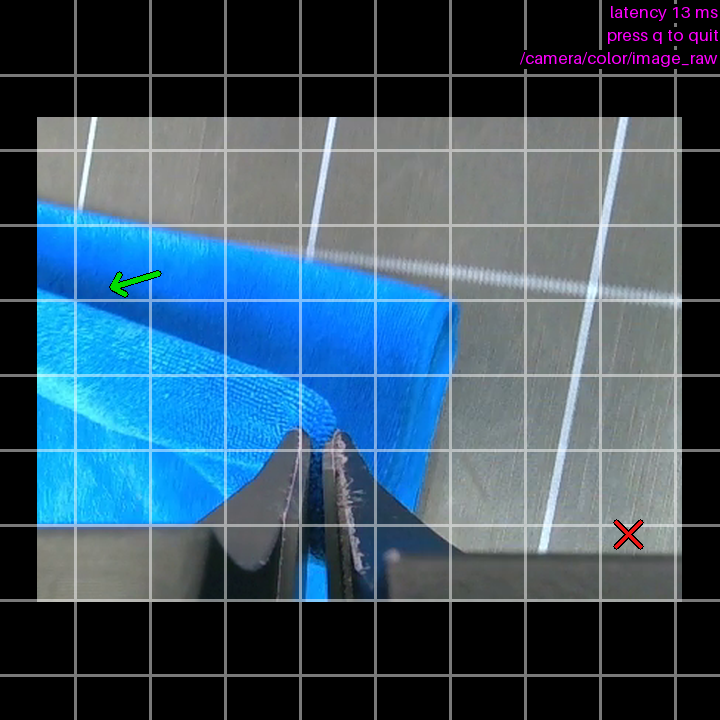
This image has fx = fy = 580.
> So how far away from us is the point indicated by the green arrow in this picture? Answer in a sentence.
Relative to the camera, the point indicated by the green arrow sits at a depth of 0.215 meters.
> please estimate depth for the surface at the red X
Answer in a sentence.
The surface at the red X has a depth from the camera of 0.202 meters.
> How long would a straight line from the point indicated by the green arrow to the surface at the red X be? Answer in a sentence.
The Euclidean distance from the point indicated by the green arrow to the surface at the red X measures 0.206 meters.
